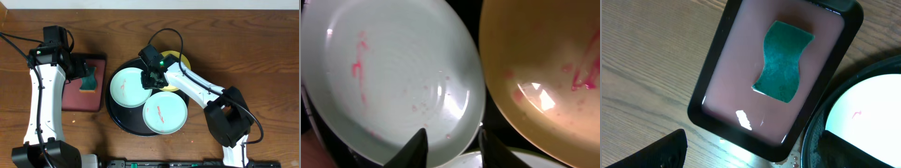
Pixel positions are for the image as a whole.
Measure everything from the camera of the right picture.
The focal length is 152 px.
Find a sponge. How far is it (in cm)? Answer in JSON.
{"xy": [783, 61], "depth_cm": 23.6}
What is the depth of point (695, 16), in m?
0.273
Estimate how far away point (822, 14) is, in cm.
24.4
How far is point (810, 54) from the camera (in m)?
0.256
